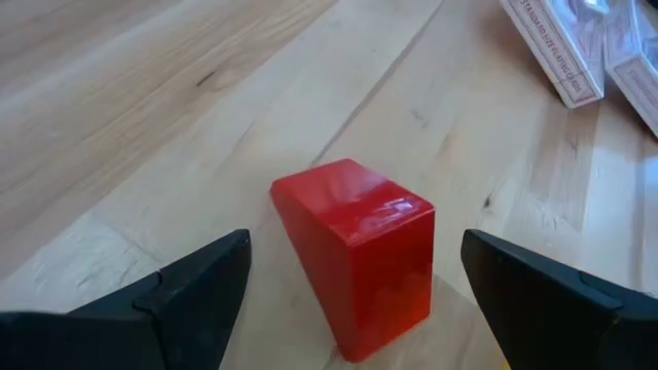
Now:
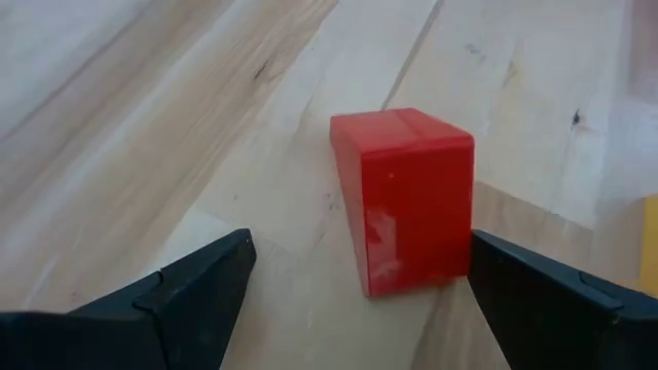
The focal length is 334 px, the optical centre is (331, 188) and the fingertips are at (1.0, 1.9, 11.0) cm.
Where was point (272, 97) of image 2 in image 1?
[213, 110]
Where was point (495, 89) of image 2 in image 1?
[429, 156]
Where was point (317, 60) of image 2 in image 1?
[268, 84]
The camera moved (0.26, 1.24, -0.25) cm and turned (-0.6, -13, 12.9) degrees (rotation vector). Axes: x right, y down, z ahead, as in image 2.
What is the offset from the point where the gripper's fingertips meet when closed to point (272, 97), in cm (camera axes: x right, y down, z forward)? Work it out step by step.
In image 1: (213, 110)
Lens distortion: small
Without the rotation = (213, 110) rotated by (0.6, 13, -12.9) degrees = (279, 129)
Shift in y = 129 - 97 = 32 px
Pixels from centre = 129 - 188 = -59 px
Depth = (focal length * move down - pixels from centre * move ahead) / shift = (334 * 1.24 - (-59) * (-0.25)) / 32 = (414.16 - 14.75) / 32 = 399.41 / 32 = 12.5 cm
Right of the camera = (x - centre x) * depth / focal length = (272 - 331) * 12.5 / 334 = -2.2 cm
Down from the camera = (y - centre y) * depth / focal length = (97 - 188) * 12.5 / 334 = -3.4 cm
Offset = (right, down, depth) - fingertips = (-2.2, -3.4, 12.5) - (1.0, 1.9, 11.0) = (-3.2, -5.3, 1.5) cm
Between the fingers? no
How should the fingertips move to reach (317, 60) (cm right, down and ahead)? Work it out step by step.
In image 1: (268, 84)
Lens distortion: small
Without the rotation = (268, 84) rotated by (0.6, 13, -12.9) degrees = (322, 91)
Shift in y = 91 - 60 = 31 px
Pixels from centre = 91 - 188 = -97 px
Depth = (focal length * move down - pixels from centre * move ahead) / shift = (334 * 1.24 - (-97) * (-0.25)) / 31 = (414.16 - 24.25) / 31 = 389.91 / 31 = 12.6 cm
Right of the camera = (x - centre x) * depth / focal length = (317 - 331) * 12.6 / 334 = -0.5 cm
Down from the camera = (y - centre y) * depth / focal length = (60 - 188) * 12.6 / 334 = -4.8 cm
Offset = (right, down, depth) - fingertips = (-0.5, -4.8, 12.6) - (1.0, 1.9, 11.0) = (-1.5, -6.7, 1.6) cm
Between the fingers? no
